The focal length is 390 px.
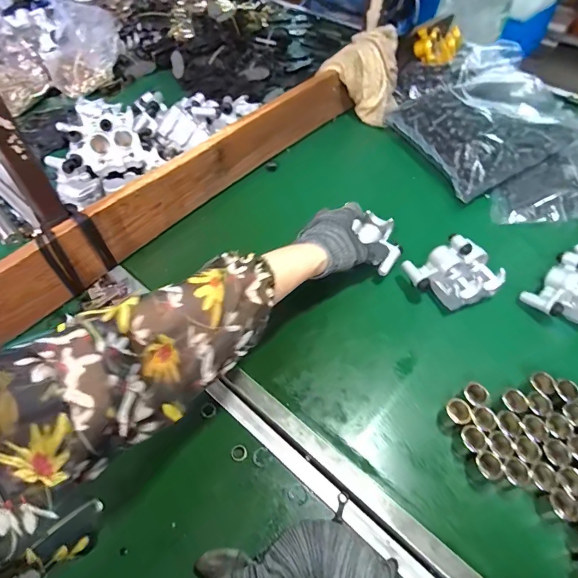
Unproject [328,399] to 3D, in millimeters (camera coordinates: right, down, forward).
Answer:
(42, 120, 429)

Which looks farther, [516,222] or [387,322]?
[516,222]

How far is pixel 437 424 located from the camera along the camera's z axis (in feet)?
1.38

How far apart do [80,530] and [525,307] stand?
0.53 metres

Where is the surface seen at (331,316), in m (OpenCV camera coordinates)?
(0.053, 0.034, 0.493)

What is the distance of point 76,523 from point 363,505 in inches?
10.21

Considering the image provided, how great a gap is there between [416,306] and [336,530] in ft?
0.92

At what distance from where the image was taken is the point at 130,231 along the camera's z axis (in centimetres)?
51.7

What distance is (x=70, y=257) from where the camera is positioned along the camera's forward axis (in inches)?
18.38

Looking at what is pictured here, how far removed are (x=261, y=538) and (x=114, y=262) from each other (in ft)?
1.23

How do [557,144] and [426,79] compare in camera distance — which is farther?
[426,79]

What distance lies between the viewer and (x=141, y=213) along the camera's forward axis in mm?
516

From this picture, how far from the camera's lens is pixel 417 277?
1.604ft

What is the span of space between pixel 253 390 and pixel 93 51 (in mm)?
812

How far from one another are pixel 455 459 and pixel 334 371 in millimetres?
149

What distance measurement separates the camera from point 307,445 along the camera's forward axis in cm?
39.8

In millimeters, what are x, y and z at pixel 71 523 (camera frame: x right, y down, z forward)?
(-110, 119, 199)

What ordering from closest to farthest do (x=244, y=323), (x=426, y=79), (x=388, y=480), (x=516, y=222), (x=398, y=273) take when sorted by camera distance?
(x=244, y=323)
(x=388, y=480)
(x=398, y=273)
(x=516, y=222)
(x=426, y=79)

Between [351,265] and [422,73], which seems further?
[422,73]

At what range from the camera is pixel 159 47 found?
86.9 centimetres

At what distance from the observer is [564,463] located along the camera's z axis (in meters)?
0.38

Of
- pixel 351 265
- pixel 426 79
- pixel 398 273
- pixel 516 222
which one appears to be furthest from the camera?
pixel 426 79

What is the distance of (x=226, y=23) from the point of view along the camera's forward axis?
871 millimetres
